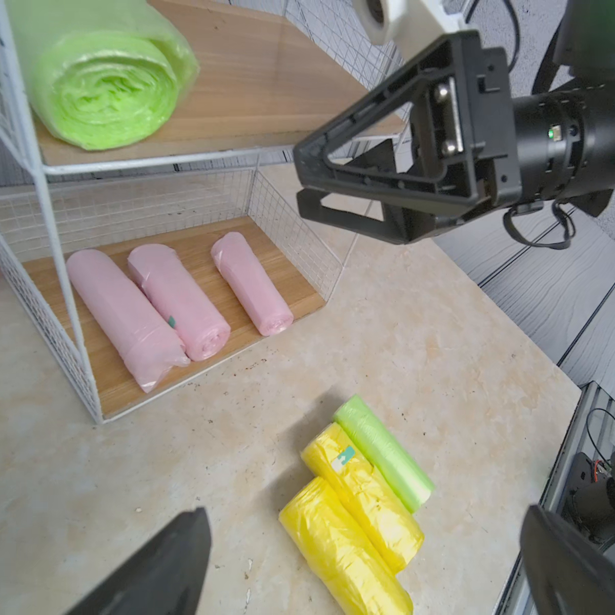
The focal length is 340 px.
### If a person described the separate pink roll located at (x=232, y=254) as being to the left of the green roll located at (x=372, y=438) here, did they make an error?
No.

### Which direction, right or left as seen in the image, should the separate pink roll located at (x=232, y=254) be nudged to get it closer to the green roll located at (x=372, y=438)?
Right.

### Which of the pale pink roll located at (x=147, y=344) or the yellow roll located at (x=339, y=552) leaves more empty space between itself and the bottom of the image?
The pale pink roll.

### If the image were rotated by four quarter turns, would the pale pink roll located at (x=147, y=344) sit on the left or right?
Left.

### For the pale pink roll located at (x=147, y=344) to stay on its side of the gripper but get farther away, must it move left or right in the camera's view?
Left.

